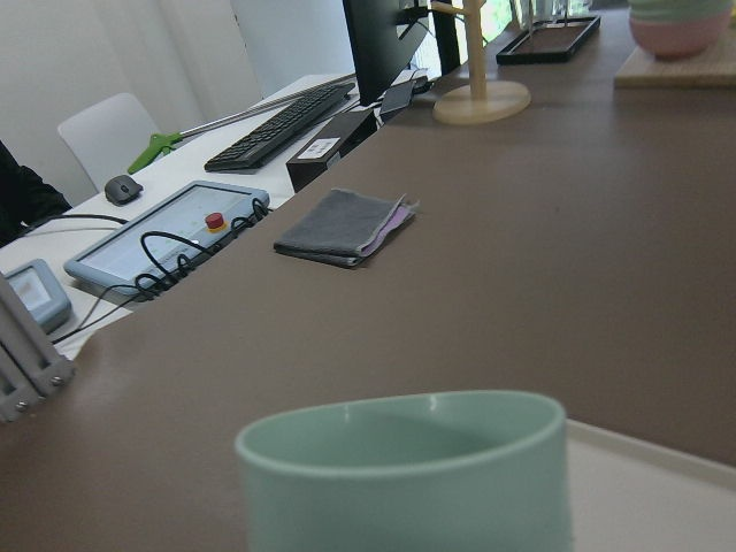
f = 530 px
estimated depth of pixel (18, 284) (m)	0.832
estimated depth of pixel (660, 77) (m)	0.734
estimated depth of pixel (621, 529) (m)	0.285
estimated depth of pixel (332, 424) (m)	0.192
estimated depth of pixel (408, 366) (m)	0.420
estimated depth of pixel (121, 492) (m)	0.381
